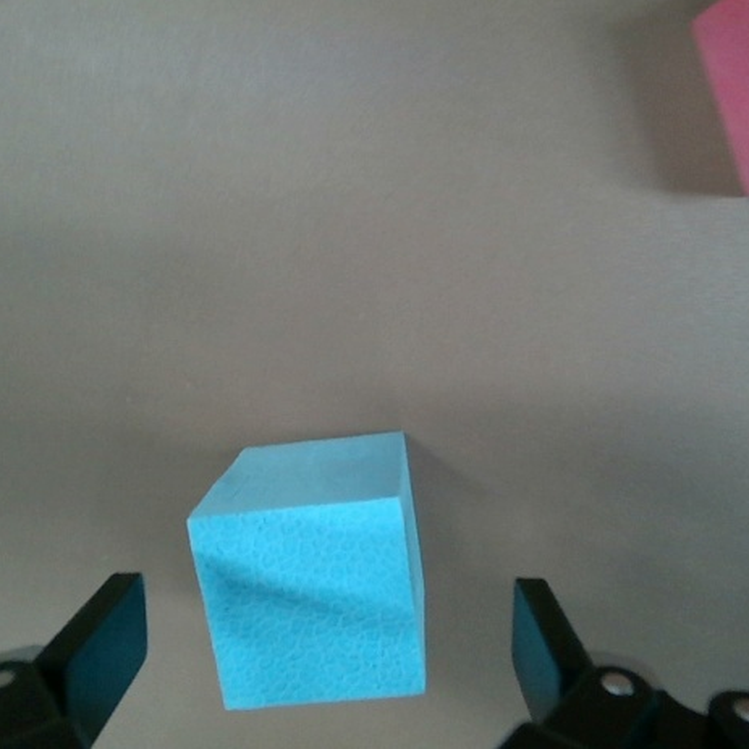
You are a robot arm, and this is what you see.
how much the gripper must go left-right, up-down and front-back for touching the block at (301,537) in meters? Left: 0.009 meters, up: 0.014 meters, forward: 0.001 meters
